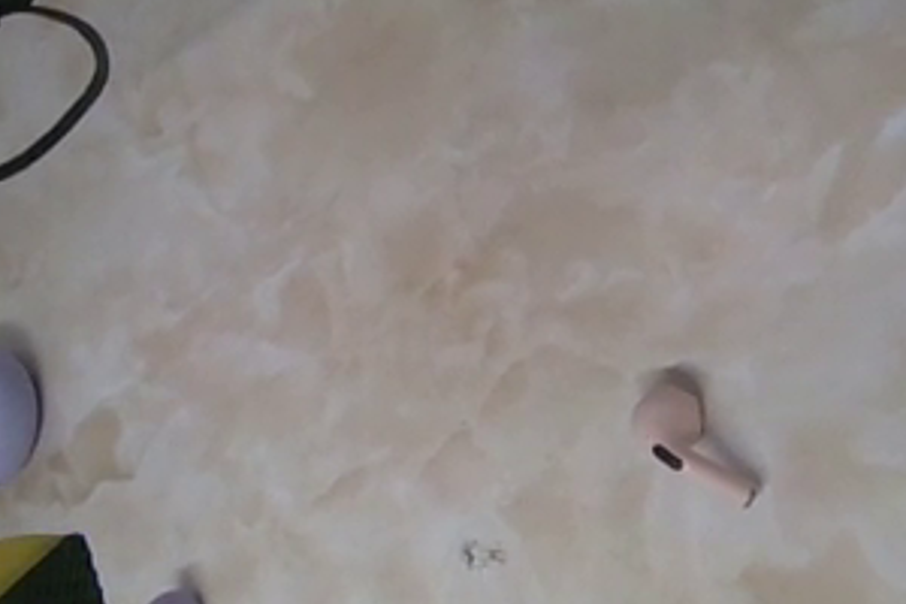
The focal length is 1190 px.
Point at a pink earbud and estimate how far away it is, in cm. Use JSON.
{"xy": [671, 418], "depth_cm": 26.7}
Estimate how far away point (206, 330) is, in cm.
36.8
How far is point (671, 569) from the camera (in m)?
0.271
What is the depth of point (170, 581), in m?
0.359
